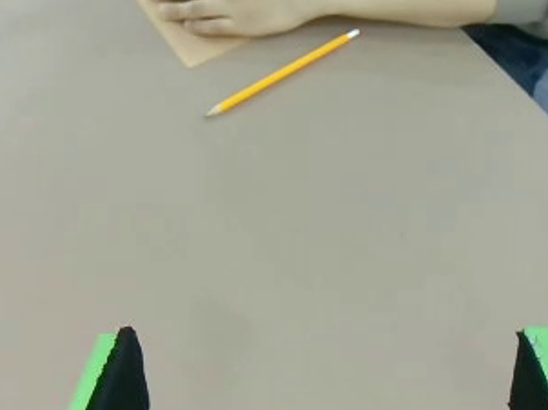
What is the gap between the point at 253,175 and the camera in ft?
1.843

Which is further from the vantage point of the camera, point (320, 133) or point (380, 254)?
point (320, 133)

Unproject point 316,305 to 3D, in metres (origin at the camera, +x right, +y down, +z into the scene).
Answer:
(0.033, 0.079, 0.514)

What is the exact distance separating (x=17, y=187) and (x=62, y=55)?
145 millimetres

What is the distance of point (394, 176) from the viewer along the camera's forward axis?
56.8 cm

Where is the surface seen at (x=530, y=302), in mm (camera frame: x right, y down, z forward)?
(213, 84, 521)

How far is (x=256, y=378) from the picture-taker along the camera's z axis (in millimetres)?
487

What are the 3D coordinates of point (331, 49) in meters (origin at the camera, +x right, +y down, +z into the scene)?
(0.054, -0.149, 0.623)

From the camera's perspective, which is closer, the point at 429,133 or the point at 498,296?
the point at 498,296

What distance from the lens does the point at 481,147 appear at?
1.919ft

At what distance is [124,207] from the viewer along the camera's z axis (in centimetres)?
54.3

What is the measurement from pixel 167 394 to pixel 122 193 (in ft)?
0.568

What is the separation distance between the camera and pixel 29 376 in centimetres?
47.7

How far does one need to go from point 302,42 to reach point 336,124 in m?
0.099

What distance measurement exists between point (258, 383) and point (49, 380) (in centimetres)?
16.0

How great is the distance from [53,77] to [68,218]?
0.149m

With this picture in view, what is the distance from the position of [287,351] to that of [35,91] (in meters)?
0.331

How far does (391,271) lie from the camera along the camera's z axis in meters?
0.529

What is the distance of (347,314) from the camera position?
512 millimetres

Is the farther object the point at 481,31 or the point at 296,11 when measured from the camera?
the point at 481,31

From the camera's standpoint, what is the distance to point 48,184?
0.549 m

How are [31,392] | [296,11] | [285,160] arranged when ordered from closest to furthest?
[31,392] → [285,160] → [296,11]

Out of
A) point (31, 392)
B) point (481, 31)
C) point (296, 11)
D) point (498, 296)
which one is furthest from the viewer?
point (481, 31)
